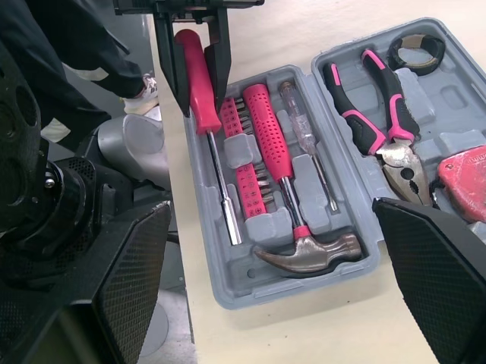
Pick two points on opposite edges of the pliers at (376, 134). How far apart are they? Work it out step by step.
True span ≈ 4.9 cm
Endpoints: (355, 144), (414, 119)
Span in pixels = √((414 - 355)² + (144 - 119)²) = 64 px
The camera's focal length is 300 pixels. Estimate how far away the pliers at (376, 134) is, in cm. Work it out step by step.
Distance = focal length × true span / span in pixels = 300 × 4.9 / 64 = 23.0 cm
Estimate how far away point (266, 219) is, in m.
0.232
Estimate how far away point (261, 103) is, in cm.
27.6
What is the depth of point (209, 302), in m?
0.230
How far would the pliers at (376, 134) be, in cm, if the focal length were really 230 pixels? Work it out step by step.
Distance = focal length × true span / span in pixels = 230 × 4.9 / 64 = 17.6 cm
